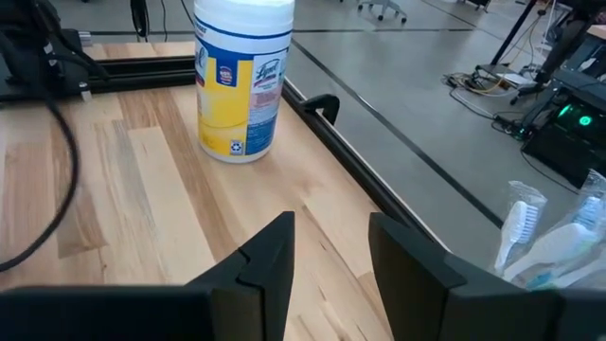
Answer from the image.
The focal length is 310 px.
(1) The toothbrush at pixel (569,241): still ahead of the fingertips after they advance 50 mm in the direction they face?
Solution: Yes.
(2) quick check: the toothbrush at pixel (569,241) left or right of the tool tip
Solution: Right.
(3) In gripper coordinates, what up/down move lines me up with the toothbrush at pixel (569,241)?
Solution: Down by 63 mm.
